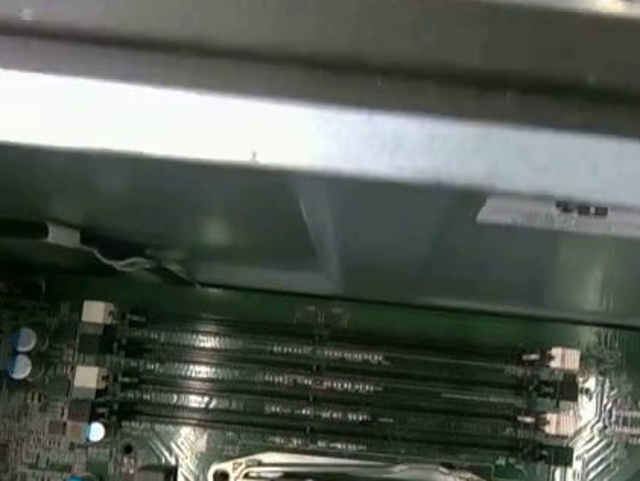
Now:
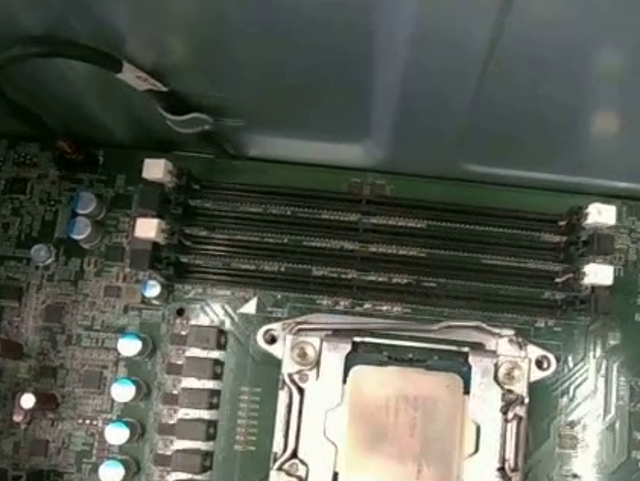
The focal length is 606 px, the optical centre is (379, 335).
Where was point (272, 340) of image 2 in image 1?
[223, 479]
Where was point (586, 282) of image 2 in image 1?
[548, 428]
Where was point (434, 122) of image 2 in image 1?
[384, 277]
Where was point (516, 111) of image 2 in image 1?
[469, 277]
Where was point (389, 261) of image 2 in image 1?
[344, 397]
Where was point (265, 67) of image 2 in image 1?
[198, 237]
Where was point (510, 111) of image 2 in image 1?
[462, 277]
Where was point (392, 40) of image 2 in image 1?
[325, 237]
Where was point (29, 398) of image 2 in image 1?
out of view
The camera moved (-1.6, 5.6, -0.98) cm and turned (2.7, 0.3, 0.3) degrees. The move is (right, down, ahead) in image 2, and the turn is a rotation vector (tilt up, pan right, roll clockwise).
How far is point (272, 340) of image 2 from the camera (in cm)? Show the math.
Match in image 1: (223, 479)
Lens distortion: small
Without the rotation = (223, 479) rotated by (-2.7, -0.3, -0.3) degrees = (218, 511)
Parallax in y = 511 - 340 = 171 px
Pixels from centre = 511 - 335 = 176 px
Depth = (focal length * move down - pixels from centre * move ahead) / parallax = (606 * 5.6 - 176 * (-0.98)) / 171 = (3393.6 - (-172.48)) / 171 = 3566.08 / 171 = 20.9 cm
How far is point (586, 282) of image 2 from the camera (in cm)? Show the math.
Match in image 1: (548, 428)
Lens distortion: small
Without the rotation = (548, 428) rotated by (-2.7, -0.3, -0.3) degrees = (547, 456)
Parallax in y = 456 - 282 = 174 px
Pixels from centre = 456 - 335 = 121 px
Depth = (focal length * move down - pixels from centre * move ahead) / parallax = (606 * 5.6 - 121 * (-0.98)) / 174 = (3393.6 - (-118.58)) / 174 = 3512.18 / 174 = 20.2 cm
